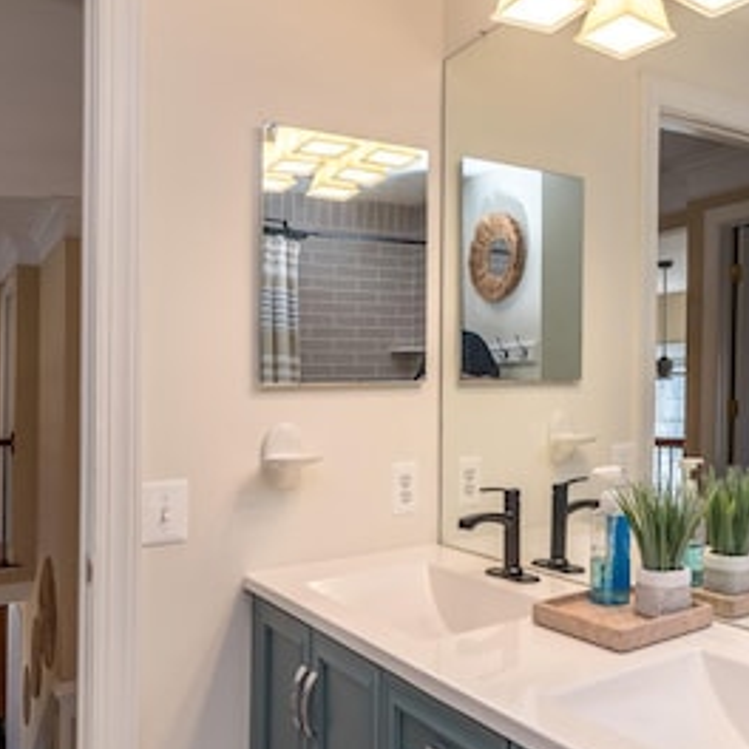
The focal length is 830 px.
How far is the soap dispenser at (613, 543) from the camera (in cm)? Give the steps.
Endpoints: (615, 465), (609, 604)
Actual size ≈ 25.4 cm
Apparent size = sqrt((615 - 609)^2 + (604 - 465)^2) = 139 px
Distance = focal length * actual size / apparent size = 830 * 25.4 / 139 = 151.7 cm
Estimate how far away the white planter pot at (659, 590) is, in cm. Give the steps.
Endpoints: (632, 592), (692, 592)
Actual size ≈ 10.1 cm
Apparent size = 692 - 632 = 60 px
Distance = focal length * actual size / apparent size = 830 * 10.1 / 60 = 139.7 cm
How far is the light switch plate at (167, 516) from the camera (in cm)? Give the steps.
Endpoints: (164, 479), (164, 545)
Actual size ≈ 14.0 cm
Apparent size = 545 - 479 = 66 px
Distance = focal length * actual size / apparent size = 830 * 14.0 / 66 = 176.1 cm
